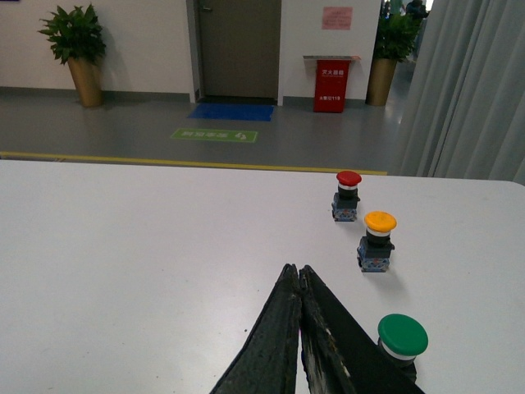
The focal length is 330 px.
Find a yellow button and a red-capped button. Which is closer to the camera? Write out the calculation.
Yellow button: pixel (381, 222), depth ≈ 38.7 cm
Red-capped button: pixel (349, 178), depth ≈ 49.0 cm
Comparison: 38.7 < 49.0
Answer: yellow button
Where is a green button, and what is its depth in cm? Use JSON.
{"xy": [404, 336], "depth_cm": 25.0}
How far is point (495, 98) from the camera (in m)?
0.981
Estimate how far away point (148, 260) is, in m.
0.435
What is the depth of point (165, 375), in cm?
30.0
